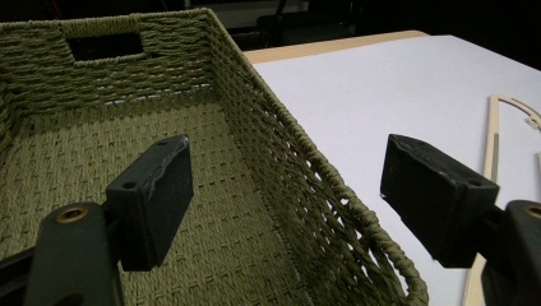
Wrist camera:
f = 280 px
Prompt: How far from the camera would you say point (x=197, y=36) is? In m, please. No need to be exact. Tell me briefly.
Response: The z-distance from the camera to point (x=197, y=36) is 0.37 m.

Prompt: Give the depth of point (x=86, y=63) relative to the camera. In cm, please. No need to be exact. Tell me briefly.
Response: The distance between the lens and point (x=86, y=63) is 34 cm.

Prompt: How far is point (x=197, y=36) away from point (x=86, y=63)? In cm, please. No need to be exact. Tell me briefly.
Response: The real-world distance between point (x=197, y=36) and point (x=86, y=63) is approximately 14 cm.

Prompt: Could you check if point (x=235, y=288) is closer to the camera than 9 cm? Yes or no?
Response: No

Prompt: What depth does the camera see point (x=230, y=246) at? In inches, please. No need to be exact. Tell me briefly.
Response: The distance between the lens and point (x=230, y=246) is 9 in.

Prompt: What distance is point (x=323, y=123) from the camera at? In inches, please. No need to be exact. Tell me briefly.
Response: Along the camera's viewing axis, point (x=323, y=123) is 15 in out.

